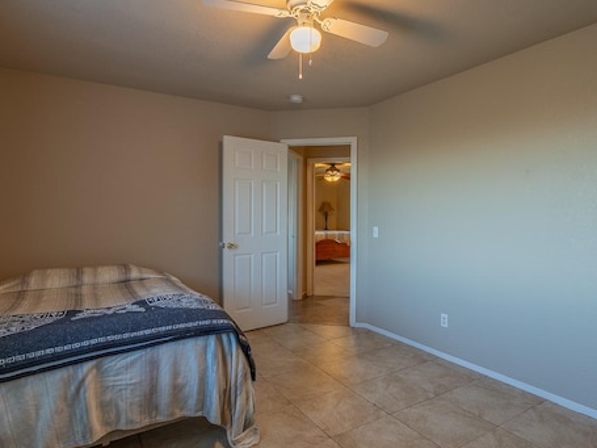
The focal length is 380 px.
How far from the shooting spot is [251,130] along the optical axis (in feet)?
14.0

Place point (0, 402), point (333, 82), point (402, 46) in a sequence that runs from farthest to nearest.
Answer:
point (333, 82) > point (402, 46) > point (0, 402)

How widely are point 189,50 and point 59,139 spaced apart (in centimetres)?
150

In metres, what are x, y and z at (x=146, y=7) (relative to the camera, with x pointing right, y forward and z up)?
(-0.84, 2.17, 1.21)

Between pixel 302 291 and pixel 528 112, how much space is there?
3.90 meters

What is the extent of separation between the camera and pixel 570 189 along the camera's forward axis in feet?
7.62

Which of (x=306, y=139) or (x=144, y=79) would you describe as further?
(x=306, y=139)

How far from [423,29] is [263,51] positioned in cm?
110

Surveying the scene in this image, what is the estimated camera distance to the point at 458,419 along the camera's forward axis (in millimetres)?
2230

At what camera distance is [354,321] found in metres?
4.14

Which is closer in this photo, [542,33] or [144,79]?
[542,33]

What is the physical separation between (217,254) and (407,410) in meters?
2.47

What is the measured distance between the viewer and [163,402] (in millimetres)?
1971

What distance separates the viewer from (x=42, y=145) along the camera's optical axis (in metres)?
3.30

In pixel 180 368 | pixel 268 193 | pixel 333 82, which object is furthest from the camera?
pixel 268 193

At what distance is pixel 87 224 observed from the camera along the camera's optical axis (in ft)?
11.4

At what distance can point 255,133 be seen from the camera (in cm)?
429

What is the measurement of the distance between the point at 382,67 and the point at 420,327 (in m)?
2.30

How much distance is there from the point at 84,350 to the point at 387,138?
311 centimetres

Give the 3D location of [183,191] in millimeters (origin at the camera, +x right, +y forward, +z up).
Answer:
(-1147, 3877, 330)

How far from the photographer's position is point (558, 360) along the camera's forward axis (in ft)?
7.82

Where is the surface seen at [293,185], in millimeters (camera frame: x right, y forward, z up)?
(-59, 5573, 562)

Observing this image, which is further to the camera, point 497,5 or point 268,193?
point 268,193
